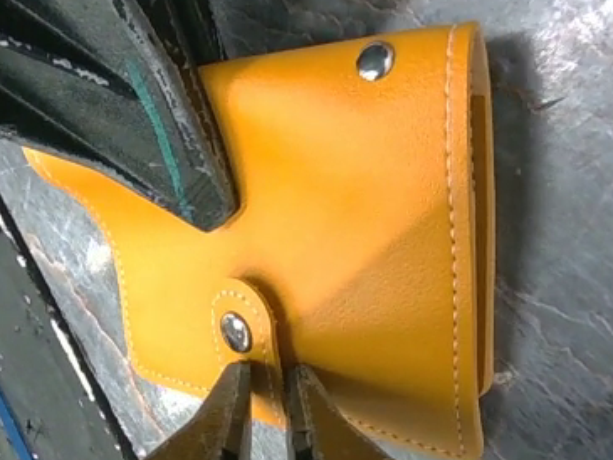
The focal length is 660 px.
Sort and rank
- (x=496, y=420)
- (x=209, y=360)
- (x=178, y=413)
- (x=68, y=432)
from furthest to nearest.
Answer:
(x=68, y=432) → (x=178, y=413) → (x=209, y=360) → (x=496, y=420)

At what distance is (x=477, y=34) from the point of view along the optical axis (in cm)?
11.0

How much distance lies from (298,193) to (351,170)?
1.4cm

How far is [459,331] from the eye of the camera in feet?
0.382

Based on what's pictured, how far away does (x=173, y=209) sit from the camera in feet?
0.465

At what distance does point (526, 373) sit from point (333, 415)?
0.041m

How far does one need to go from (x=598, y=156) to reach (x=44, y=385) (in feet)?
0.654

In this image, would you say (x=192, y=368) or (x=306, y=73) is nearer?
(x=306, y=73)

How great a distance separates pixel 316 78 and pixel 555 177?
45 millimetres

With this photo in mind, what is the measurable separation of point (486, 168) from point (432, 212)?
0.041 feet

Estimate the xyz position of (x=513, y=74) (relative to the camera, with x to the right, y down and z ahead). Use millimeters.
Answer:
(36, -27, 120)

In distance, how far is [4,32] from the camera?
0.373ft

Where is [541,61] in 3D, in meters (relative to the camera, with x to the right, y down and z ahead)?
(0.040, -0.028, 0.116)

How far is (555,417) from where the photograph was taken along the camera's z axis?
121mm

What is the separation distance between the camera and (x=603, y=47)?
111 mm

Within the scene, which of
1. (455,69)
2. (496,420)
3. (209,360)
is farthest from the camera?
(209,360)

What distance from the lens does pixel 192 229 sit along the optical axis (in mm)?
151

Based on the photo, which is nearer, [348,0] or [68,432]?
[348,0]

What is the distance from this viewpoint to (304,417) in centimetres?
10.7

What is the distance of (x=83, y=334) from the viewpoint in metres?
0.214

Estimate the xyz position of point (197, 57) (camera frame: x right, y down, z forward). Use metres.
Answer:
(-0.021, -0.033, 0.129)

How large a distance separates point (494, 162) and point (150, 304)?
93 millimetres

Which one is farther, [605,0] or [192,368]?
[192,368]
